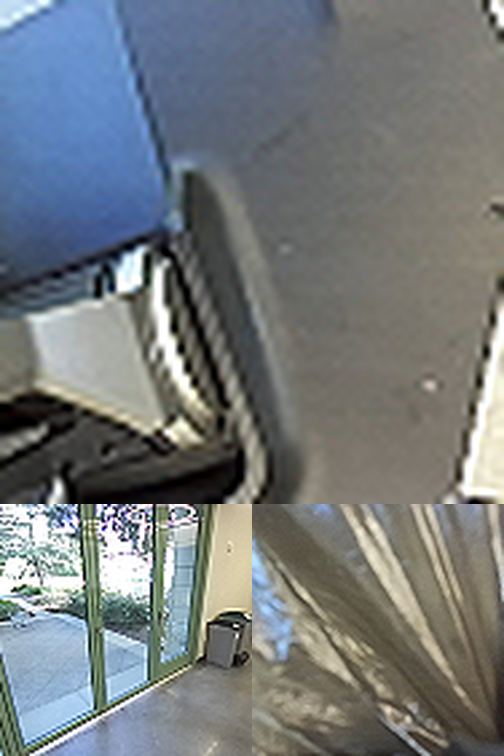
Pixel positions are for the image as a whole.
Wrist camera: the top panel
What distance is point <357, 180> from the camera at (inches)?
approximately 14.9 in
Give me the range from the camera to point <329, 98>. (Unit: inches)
approximately 15.1 in
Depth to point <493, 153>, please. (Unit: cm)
approximately 38.3 cm
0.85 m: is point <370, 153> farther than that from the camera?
no
